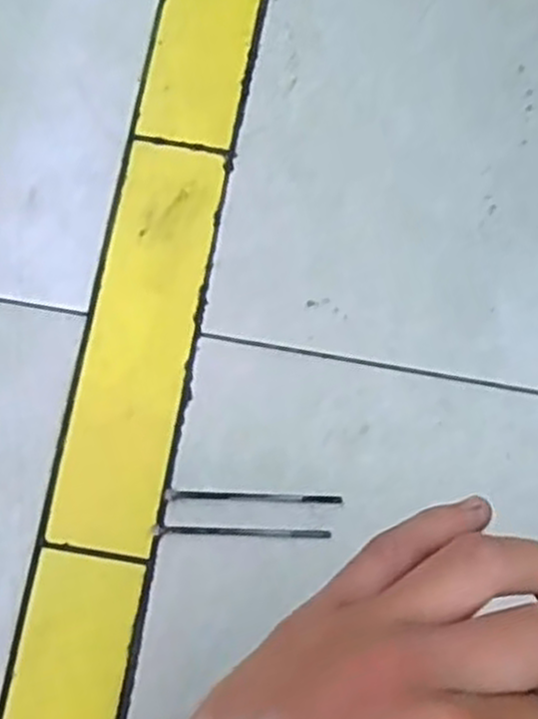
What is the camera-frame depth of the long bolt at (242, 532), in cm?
54.1
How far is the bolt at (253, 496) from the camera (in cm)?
54.8
